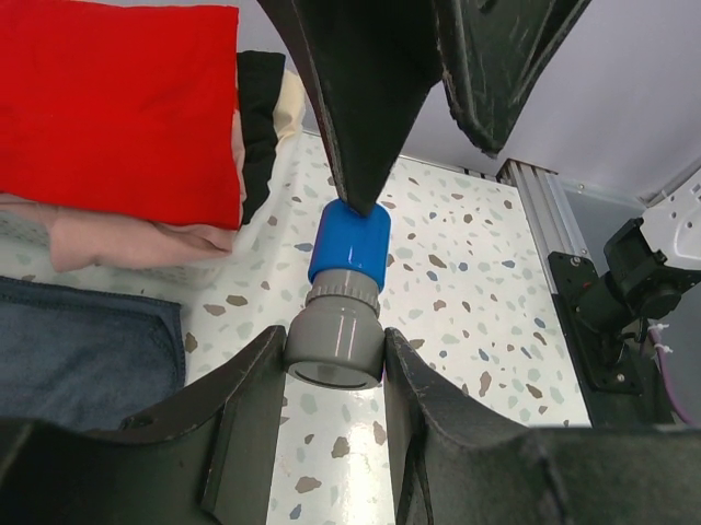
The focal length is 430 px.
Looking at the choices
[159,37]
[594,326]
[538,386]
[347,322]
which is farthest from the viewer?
[594,326]

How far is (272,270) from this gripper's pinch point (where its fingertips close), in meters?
0.317

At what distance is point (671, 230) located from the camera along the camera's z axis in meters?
0.397

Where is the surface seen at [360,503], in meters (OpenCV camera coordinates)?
(0.003, 0.194, 0.346)

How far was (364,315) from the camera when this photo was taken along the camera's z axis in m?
0.134

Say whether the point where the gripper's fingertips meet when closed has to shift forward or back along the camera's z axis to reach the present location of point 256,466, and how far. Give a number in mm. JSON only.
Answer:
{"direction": "back", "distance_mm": 51}

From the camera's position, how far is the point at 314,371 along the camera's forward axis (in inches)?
5.23

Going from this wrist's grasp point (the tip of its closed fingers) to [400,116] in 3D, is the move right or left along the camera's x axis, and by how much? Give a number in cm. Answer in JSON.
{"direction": "right", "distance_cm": 2.5}

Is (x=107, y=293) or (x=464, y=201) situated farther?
(x=464, y=201)

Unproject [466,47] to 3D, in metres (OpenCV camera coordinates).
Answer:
(0.026, -0.052, 0.100)

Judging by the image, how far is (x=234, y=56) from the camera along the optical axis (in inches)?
15.89

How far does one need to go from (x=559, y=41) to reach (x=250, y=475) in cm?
13.4

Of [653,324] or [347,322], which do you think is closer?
[347,322]

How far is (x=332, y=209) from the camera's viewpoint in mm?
156

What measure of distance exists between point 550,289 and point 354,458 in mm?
355

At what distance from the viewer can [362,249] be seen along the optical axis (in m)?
0.146

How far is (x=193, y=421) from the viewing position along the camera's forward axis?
0.072 metres

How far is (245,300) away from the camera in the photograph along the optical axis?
42.4cm

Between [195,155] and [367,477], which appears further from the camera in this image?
[367,477]

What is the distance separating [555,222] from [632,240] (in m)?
0.212

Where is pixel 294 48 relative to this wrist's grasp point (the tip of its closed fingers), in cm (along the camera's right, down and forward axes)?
(-1.5, -10.4, 0.7)

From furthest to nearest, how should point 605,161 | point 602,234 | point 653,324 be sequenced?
point 605,161 → point 602,234 → point 653,324

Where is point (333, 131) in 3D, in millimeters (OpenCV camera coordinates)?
(-8, -46, 145)

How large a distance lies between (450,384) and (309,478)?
298 mm

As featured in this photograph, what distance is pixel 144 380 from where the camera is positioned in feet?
1.123

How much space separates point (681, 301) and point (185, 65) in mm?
719

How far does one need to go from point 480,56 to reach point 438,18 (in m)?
0.014
